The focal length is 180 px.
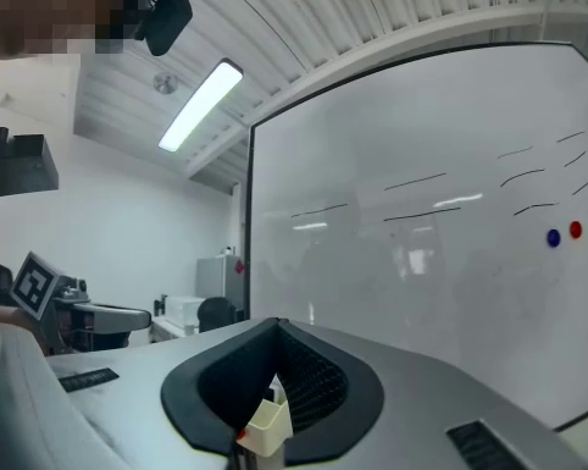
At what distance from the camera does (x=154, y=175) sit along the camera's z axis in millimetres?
2200

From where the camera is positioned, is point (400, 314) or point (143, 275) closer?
point (400, 314)

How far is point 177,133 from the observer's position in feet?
4.713

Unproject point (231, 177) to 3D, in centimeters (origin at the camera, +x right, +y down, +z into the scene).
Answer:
(-115.1, -105.2, 316.9)

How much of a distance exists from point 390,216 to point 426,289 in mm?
142

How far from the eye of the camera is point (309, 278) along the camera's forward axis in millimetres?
376

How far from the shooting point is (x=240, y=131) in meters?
1.870

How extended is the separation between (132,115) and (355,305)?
9.065 feet

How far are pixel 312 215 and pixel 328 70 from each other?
169.6cm

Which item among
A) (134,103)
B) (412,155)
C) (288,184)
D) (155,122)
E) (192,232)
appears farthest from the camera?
(192,232)

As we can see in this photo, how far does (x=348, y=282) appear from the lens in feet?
1.110

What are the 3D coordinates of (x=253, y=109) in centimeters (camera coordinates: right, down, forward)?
(-45.0, -142.3, 179.2)

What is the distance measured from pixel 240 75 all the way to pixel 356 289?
150.0 cm

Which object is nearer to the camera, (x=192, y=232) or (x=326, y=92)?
(x=326, y=92)

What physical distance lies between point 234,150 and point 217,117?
645 millimetres

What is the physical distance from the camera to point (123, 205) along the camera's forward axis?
1.828 meters

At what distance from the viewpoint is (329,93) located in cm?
44.3

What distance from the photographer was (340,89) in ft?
1.400

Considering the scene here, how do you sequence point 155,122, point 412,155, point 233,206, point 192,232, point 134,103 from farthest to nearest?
point 233,206 > point 192,232 > point 155,122 > point 134,103 > point 412,155

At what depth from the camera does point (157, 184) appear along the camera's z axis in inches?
88.11

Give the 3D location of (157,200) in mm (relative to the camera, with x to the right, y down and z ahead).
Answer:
(-1940, -471, 2219)

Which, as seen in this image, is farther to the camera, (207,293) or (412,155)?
(207,293)

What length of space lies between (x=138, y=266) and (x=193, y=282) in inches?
32.05
